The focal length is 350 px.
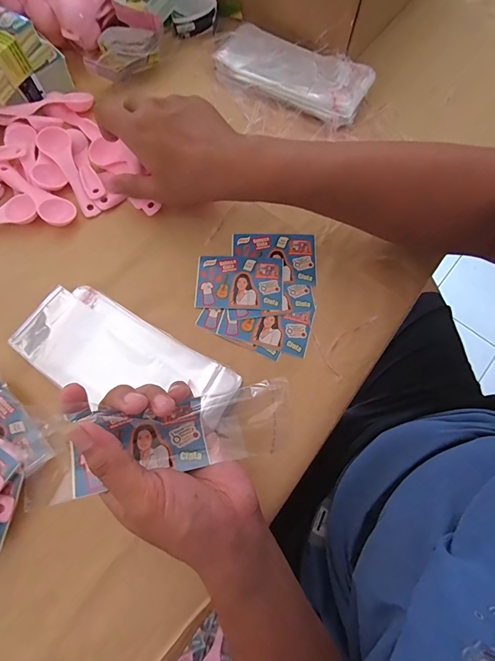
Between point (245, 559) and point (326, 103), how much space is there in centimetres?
46.8

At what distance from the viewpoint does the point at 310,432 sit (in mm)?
323

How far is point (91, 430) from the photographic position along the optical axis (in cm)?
20.7

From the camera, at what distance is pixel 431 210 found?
0.984ft

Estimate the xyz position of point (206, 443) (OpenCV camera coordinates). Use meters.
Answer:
(-0.031, 0.084, 0.260)

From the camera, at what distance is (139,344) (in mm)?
334

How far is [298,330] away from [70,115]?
39.3 centimetres

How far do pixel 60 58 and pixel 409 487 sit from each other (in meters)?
0.642

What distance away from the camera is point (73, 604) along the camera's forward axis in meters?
0.278

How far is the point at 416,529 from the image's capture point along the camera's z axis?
0.999 ft

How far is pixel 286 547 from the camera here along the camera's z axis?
1.591 ft

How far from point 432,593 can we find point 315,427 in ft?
0.464

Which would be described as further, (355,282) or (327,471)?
(327,471)

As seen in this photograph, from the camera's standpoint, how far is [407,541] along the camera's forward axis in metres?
0.302

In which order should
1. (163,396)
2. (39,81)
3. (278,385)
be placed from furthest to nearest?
1. (39,81)
2. (278,385)
3. (163,396)

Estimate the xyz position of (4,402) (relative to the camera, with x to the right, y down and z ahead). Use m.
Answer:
(-0.221, 0.065, 0.317)

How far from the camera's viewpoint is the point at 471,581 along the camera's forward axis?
0.760 feet

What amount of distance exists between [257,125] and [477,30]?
404 mm

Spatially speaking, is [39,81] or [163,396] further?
[39,81]

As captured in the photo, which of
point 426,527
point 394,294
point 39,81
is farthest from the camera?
point 39,81

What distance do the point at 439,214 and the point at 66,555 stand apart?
0.425 meters

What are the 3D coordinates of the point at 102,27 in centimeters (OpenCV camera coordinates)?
(-19.5, -40.8, 46.9)
